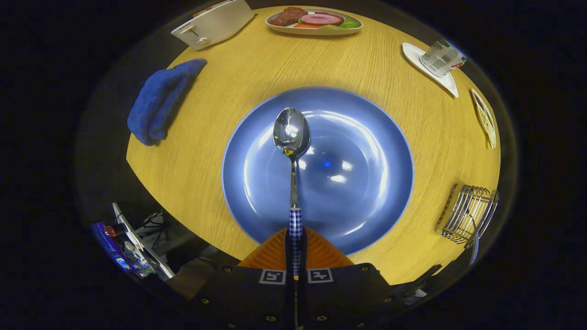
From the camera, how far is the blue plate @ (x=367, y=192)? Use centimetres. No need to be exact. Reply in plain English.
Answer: I'd say 16 centimeters.
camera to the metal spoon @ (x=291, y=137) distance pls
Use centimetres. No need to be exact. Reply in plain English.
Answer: About 15 centimeters.
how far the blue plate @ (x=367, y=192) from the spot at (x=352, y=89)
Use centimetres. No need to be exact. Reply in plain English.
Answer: roughly 15 centimeters
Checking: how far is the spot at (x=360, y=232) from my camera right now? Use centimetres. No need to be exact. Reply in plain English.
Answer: Around 15 centimeters.
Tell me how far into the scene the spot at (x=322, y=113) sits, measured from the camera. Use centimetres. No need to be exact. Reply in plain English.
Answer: 15 centimeters.
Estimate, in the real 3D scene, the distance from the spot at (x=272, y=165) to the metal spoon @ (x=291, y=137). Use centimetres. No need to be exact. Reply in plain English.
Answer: About 4 centimeters, straight-line.
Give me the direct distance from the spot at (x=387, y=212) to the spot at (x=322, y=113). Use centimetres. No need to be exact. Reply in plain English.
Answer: Just about 15 centimeters.
